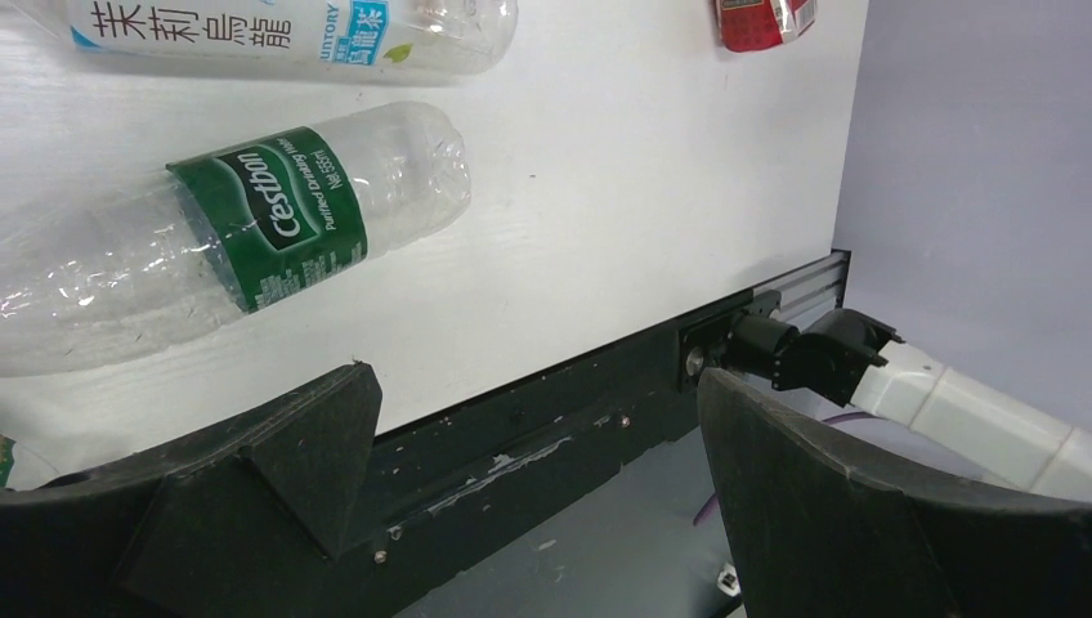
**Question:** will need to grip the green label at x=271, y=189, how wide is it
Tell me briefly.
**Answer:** 5.4 cm

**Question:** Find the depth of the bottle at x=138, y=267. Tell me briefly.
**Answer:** 19.3 cm, roughly.

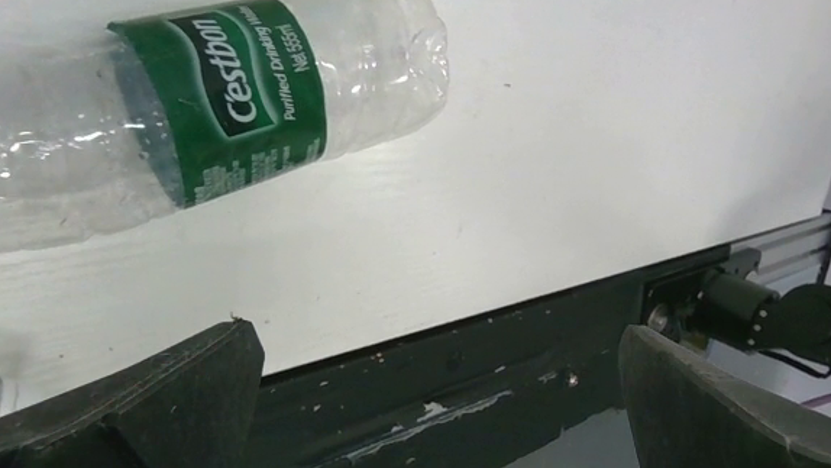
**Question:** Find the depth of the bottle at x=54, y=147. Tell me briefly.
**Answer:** 18.4 cm, roughly.

